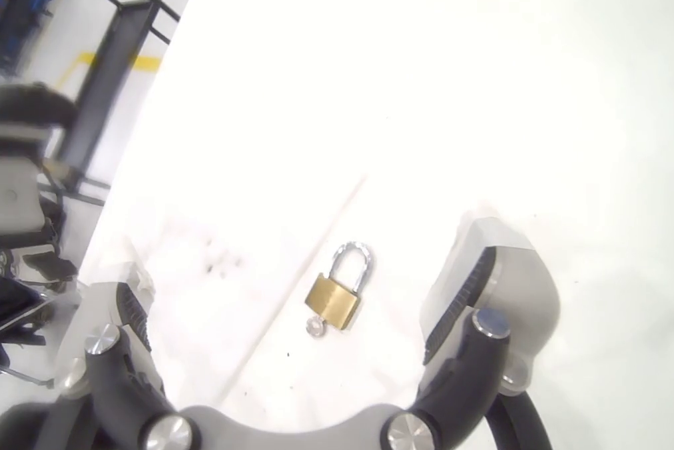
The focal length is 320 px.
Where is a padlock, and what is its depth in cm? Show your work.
Position in the image: (334, 303)
Edges: (313, 336), (362, 244)
Span in the image = sqrt((362 - 313)**2 + (336 - 244)**2) = 104 px
True span ~ 9.8 cm
Depth = focal length * true span / span in the image = 320 * 9.8 / 104 = 30.2 cm
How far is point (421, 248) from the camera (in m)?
0.266
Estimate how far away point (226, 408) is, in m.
0.333
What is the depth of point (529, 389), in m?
0.205
